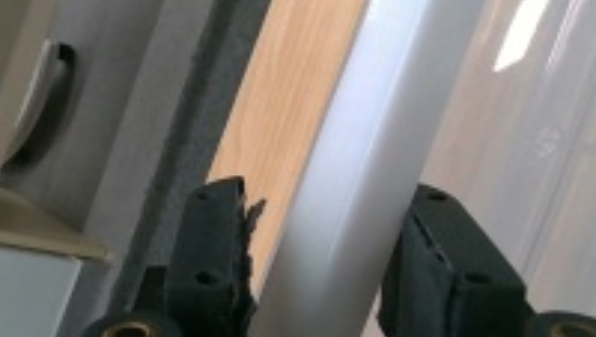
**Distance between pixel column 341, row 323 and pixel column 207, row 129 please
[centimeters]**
roughly 136.5 centimeters

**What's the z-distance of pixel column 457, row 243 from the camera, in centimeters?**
roughly 8.6 centimeters

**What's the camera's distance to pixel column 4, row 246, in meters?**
roughly 1.350 meters

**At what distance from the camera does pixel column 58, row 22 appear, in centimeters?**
roughly 198.1 centimeters

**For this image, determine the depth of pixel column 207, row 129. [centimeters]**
roughly 143.9 centimeters

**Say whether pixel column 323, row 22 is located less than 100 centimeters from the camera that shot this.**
yes

